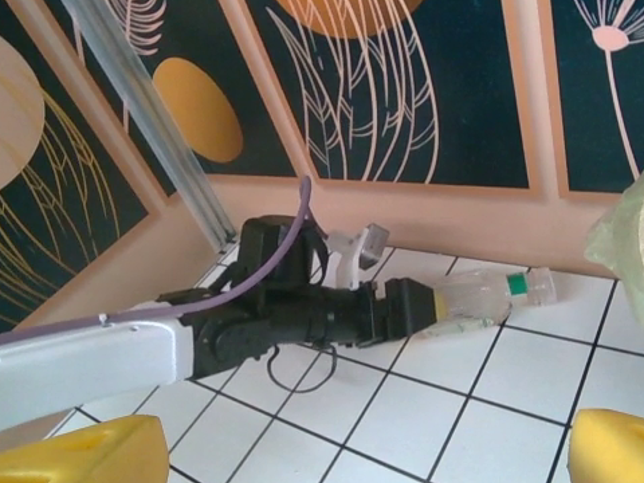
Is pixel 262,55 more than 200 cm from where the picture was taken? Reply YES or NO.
NO

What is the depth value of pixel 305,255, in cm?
about 50 cm

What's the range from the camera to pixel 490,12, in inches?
about 19 in

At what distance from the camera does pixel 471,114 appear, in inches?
about 22 in

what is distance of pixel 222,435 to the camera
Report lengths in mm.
about 620 mm

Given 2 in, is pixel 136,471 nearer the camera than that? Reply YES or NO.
NO

